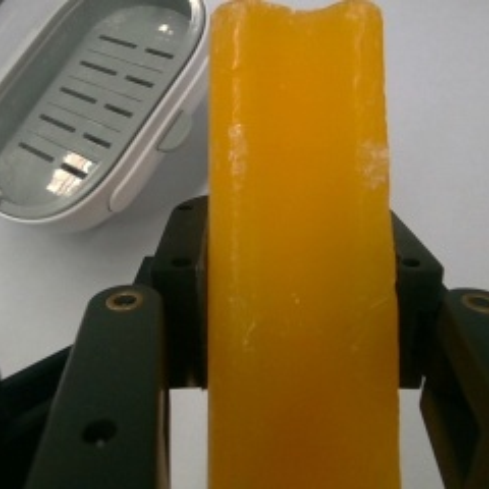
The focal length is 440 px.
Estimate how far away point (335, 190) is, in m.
0.079
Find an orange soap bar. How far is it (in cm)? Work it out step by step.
Position in the image: (300, 267)
Opposite edges: (208, 244), (392, 244)
Size in the image = 392 - 208 = 184 px
Actual size ≈ 3.3 cm
Distance from the camera = focal length * actual size / size in the image = 440 * 3.3 / 184 = 7.9 cm
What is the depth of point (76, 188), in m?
0.177
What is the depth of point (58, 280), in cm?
21.8
